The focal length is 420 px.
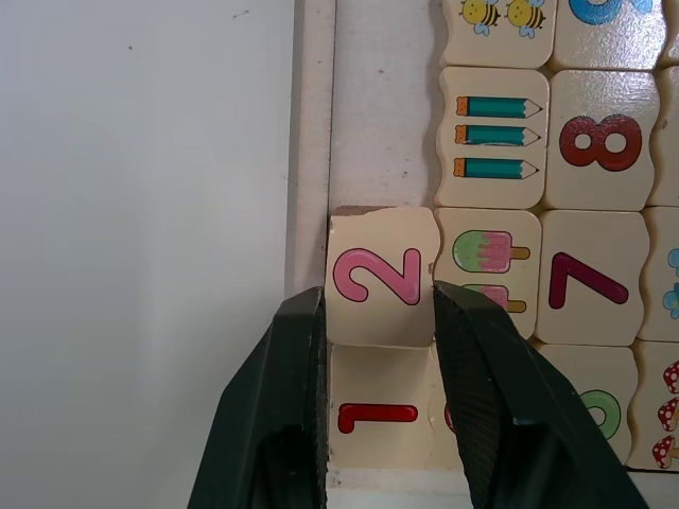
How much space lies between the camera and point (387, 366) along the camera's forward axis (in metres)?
0.11

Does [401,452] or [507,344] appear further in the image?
[401,452]

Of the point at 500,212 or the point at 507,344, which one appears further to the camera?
the point at 500,212

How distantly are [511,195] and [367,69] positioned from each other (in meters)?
0.05

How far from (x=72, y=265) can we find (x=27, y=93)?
48 mm

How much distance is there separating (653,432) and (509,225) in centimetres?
7.0

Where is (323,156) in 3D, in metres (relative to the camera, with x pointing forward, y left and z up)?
(0.111, 0.004, 0.026)

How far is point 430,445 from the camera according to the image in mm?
114

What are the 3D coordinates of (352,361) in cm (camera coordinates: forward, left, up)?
(11.0, -0.3, -2.8)

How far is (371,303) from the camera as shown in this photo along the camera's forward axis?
0.10 metres

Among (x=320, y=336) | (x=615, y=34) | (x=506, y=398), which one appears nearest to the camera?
(x=506, y=398)

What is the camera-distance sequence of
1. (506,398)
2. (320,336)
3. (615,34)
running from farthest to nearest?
1. (615,34)
2. (320,336)
3. (506,398)

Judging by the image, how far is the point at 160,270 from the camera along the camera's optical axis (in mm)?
115

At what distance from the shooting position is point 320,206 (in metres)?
0.11

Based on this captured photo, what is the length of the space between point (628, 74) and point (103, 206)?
0.468 ft

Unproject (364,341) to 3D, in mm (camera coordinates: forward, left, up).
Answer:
(98, -6, -21)

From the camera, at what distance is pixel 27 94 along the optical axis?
0.11m

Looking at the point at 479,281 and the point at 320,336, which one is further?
the point at 479,281

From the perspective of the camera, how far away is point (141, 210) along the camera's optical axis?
11.4cm

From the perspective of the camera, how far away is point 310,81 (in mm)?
110

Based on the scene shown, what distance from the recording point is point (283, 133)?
0.368 feet

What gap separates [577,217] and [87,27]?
0.14m

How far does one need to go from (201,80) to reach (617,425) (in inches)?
5.78
